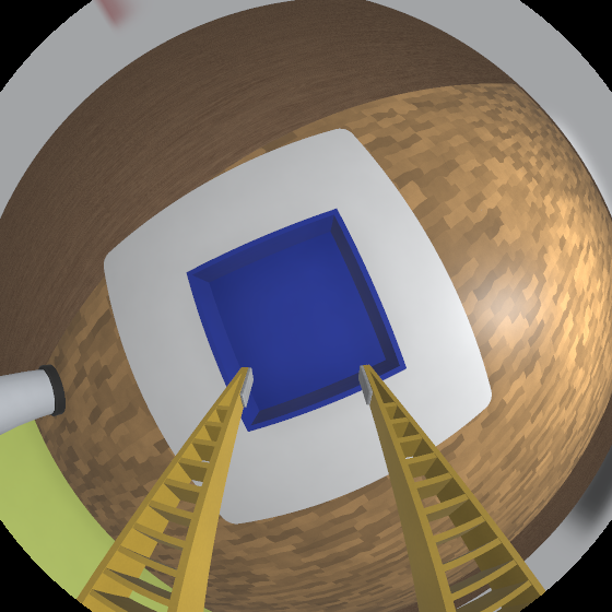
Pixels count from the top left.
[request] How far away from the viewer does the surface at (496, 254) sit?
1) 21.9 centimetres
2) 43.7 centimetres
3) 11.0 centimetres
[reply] 1) 21.9 centimetres
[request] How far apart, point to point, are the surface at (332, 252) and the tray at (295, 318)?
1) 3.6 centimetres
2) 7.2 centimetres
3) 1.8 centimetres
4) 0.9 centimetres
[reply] 2) 7.2 centimetres
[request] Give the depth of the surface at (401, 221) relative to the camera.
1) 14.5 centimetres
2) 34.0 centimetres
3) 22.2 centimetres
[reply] 3) 22.2 centimetres
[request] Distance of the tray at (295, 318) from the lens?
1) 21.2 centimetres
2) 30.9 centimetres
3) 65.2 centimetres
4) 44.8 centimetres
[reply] 1) 21.2 centimetres
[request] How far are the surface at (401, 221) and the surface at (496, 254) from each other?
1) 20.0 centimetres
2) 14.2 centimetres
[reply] 2) 14.2 centimetres
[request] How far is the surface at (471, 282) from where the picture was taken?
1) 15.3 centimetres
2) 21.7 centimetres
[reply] 2) 21.7 centimetres
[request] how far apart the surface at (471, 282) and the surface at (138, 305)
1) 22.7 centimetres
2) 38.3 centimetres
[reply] 2) 38.3 centimetres
